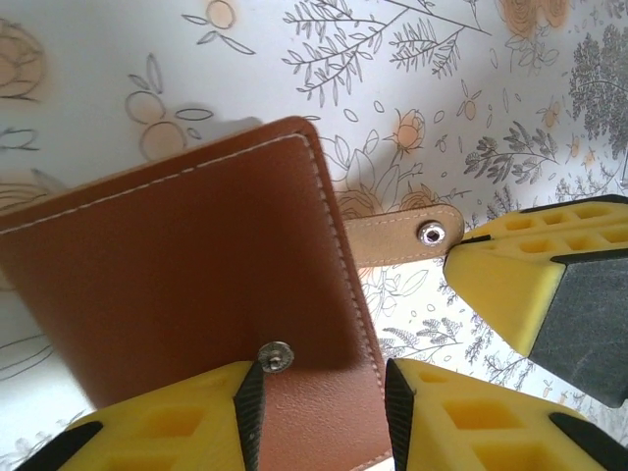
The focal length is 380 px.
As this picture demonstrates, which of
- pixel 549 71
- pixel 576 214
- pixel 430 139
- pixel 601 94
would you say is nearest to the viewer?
pixel 576 214

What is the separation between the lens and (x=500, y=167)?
0.216 meters

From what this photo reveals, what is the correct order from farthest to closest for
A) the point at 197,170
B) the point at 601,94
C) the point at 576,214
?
the point at 601,94
the point at 576,214
the point at 197,170

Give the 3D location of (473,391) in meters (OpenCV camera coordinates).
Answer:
(0.029, 0.029, 0.071)

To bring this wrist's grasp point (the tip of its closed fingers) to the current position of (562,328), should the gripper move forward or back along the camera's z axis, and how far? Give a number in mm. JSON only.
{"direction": "forward", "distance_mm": 23}

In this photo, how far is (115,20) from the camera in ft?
0.320

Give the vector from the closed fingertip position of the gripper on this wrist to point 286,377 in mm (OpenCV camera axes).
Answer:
(-10, 4, 9)

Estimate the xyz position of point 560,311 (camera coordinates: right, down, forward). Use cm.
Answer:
(7.4, 2.3, 11.5)

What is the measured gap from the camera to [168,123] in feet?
0.356

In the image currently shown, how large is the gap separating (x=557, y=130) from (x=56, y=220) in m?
0.285

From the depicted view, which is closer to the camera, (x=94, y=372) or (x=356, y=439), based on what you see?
(x=94, y=372)

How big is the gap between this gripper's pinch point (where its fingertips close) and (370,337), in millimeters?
19

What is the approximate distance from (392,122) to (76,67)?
4.49 inches

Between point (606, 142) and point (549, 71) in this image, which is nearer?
point (549, 71)

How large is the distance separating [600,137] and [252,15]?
0.301m

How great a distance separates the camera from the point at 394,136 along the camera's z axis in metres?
0.163

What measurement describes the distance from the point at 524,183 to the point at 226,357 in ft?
0.704

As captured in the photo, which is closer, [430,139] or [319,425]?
[319,425]

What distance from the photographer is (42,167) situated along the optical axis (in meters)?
0.093

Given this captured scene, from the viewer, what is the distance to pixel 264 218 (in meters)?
0.093

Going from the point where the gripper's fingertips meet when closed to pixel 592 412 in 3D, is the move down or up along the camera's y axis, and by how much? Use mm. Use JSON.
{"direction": "down", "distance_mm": 140}

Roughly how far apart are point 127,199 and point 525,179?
0.229 metres

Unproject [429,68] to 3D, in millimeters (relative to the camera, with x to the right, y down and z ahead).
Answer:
(50, -75, 170)

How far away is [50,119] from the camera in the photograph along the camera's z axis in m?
0.092

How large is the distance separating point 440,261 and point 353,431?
0.106m

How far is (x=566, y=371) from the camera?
0.122 m

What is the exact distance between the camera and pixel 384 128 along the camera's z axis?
6.24 inches
